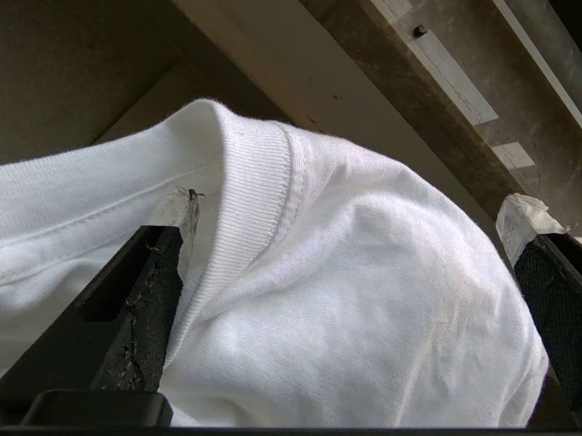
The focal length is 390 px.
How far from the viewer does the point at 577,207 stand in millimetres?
283

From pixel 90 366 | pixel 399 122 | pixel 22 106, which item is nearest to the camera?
pixel 90 366

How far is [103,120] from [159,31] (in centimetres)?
11.3

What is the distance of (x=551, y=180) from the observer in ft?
0.896

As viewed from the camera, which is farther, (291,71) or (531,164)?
(291,71)

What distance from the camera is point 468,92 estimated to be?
0.810 ft

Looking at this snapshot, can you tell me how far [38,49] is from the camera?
403 millimetres

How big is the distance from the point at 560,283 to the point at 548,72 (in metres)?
0.253

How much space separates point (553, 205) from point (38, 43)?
1.602ft

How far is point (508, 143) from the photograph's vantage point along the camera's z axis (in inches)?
10.20

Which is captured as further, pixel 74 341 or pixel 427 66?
pixel 427 66

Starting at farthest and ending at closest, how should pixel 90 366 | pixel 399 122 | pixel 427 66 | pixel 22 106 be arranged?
pixel 22 106, pixel 399 122, pixel 427 66, pixel 90 366

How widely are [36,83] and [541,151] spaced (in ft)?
1.505

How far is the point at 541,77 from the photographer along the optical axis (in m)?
0.266

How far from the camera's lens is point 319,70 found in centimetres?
31.7

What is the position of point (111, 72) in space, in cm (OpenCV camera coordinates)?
(-18.6, -15.2, 42.3)

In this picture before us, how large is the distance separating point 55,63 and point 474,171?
1.343ft

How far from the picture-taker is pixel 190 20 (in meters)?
0.386

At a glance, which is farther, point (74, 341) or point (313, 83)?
point (313, 83)

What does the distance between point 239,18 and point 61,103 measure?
0.209 meters

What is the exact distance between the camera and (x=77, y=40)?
41.2 cm

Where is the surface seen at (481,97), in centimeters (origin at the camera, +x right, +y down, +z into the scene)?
(12.7, -8.0, 25.0)

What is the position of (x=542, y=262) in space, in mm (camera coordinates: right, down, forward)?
(60, 11, 88)
